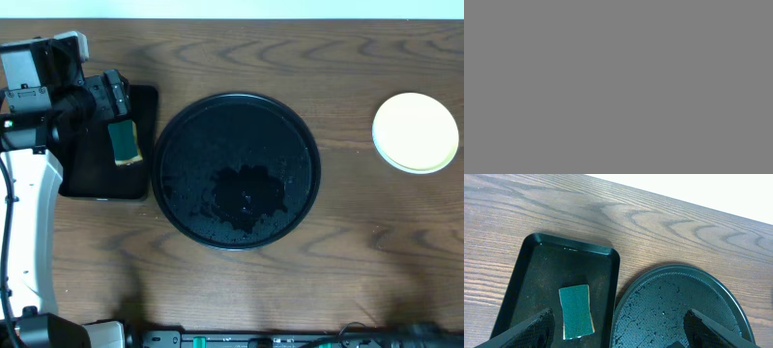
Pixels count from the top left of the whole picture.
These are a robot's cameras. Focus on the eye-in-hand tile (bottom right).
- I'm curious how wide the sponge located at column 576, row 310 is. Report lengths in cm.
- About 4.8 cm.
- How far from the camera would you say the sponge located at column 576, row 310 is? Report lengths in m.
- About 0.286 m.
